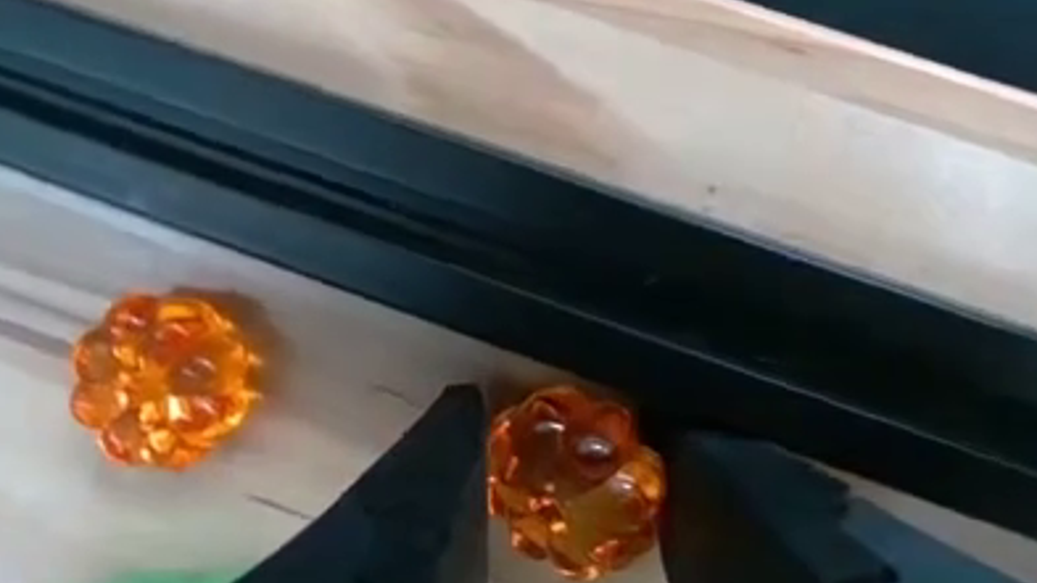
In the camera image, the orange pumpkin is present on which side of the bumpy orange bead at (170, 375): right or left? right
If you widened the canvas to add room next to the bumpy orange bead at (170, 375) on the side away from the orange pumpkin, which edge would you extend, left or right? left
